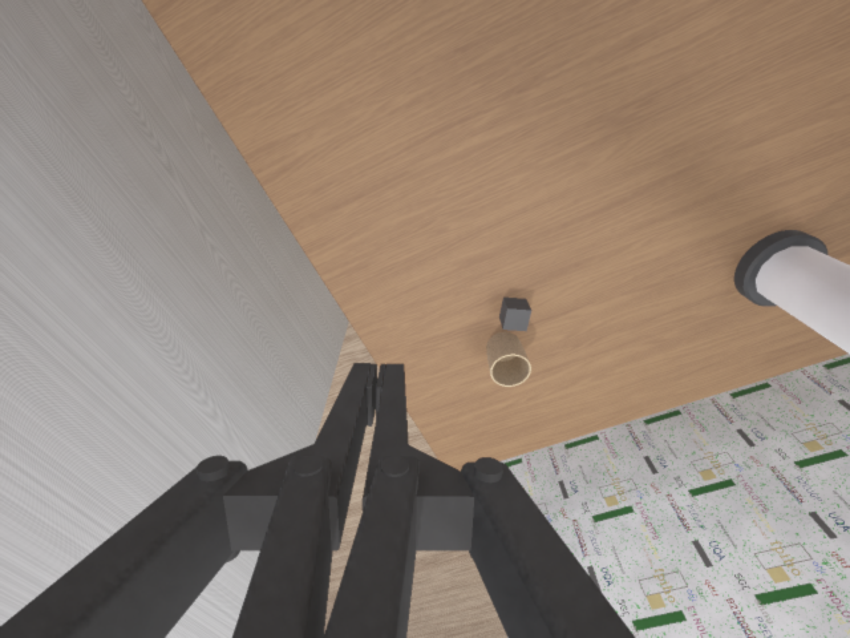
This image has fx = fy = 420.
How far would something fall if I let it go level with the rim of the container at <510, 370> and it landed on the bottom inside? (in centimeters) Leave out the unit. 4.7
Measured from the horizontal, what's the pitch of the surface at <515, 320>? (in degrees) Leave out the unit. 0
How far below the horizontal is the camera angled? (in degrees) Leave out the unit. 59
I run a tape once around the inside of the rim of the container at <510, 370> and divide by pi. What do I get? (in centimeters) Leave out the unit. 4.5
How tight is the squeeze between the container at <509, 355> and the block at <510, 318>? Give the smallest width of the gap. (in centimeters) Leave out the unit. 1.9
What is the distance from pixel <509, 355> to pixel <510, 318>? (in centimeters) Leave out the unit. 4.4
